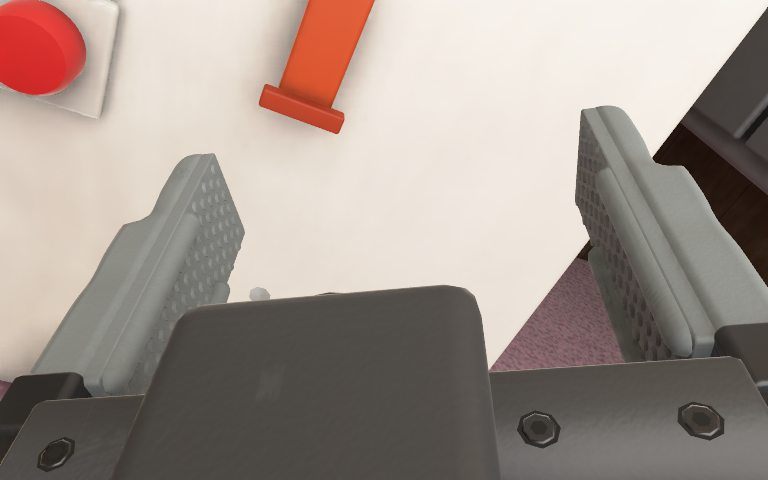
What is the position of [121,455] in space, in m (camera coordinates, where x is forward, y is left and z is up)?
(0.047, 0.022, -0.018)

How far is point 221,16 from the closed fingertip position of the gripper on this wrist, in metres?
0.31

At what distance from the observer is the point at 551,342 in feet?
3.60

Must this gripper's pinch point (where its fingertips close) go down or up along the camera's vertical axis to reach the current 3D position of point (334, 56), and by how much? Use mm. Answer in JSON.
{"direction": "up", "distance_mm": 108}

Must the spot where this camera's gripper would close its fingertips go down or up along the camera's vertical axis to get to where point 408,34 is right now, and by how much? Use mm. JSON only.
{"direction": "up", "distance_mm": 135}

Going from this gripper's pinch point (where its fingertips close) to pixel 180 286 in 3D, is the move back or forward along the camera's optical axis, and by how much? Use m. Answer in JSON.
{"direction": "back", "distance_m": 0.030}

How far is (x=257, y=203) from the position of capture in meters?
0.50

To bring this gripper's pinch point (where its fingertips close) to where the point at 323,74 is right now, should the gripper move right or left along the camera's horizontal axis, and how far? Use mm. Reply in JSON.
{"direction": "left", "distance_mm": 46}

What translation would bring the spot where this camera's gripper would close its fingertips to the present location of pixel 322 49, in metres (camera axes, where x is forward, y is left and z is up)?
(0.234, 0.046, 0.112)

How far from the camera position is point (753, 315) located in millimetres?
86

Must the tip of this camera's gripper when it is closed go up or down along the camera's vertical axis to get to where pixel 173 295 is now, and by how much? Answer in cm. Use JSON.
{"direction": "down", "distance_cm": 3.0}

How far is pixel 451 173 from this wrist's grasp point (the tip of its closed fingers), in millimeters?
347

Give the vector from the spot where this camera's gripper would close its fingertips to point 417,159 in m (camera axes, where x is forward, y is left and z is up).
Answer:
(0.330, -0.025, 0.051)

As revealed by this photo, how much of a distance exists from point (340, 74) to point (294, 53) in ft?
0.11

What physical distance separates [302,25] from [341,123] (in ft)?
0.23

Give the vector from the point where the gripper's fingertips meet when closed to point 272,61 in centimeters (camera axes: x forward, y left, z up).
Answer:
(27.2, 8.7, 11.6)

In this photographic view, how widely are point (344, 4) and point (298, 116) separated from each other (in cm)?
8.1

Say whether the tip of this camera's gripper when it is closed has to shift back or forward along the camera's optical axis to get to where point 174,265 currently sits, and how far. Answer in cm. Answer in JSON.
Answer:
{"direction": "back", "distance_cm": 3.6}

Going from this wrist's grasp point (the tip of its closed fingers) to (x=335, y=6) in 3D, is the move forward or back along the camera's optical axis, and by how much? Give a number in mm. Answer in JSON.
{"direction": "forward", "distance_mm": 219}

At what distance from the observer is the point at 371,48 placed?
430 mm
